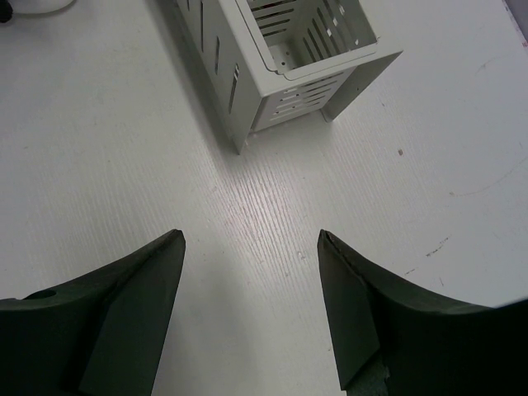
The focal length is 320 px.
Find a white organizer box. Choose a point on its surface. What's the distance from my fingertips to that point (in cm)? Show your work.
Where the fingertips would meet: pixel (250, 238), depth ≈ 14.9 cm
White organizer box: pixel (283, 59), depth ≈ 31.3 cm
Ahead = object depth - fingertip depth = 31.3 - 14.9 = 16.4 cm
Right of the fingertips ≈ 2.5 cm
Down from the fingertips ≈ -15.6 cm
Total distance = √(ahead² + right² + down²) = √(16.4² + 2.5² + (-15.6)²) = 22.8 cm
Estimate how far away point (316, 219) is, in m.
0.324
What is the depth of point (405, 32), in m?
0.370
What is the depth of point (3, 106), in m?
0.288
